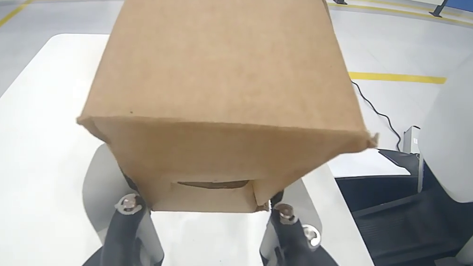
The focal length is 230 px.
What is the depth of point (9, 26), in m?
1.981
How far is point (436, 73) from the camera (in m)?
1.818
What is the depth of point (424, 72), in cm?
180.8
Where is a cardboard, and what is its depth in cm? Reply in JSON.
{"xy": [222, 92], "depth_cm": 6.1}
